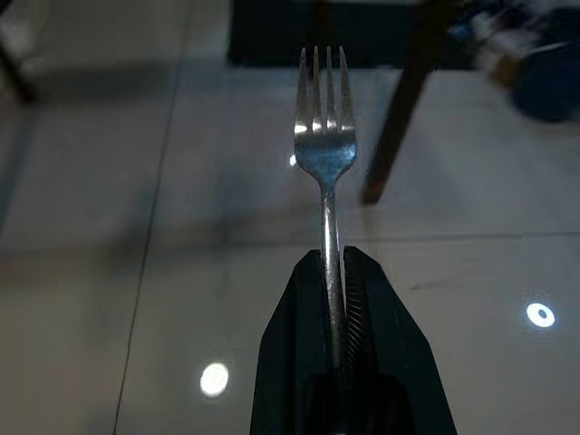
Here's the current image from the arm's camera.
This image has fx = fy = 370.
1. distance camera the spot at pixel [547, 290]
0.890 m
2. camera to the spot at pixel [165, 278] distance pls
0.888 m
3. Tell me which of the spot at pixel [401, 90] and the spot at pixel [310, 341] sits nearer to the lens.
the spot at pixel [310, 341]
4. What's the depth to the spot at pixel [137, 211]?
0.992 m
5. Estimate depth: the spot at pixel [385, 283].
0.088 m
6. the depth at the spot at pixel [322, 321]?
0.077 m
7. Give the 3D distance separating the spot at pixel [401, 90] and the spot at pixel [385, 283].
0.735 m
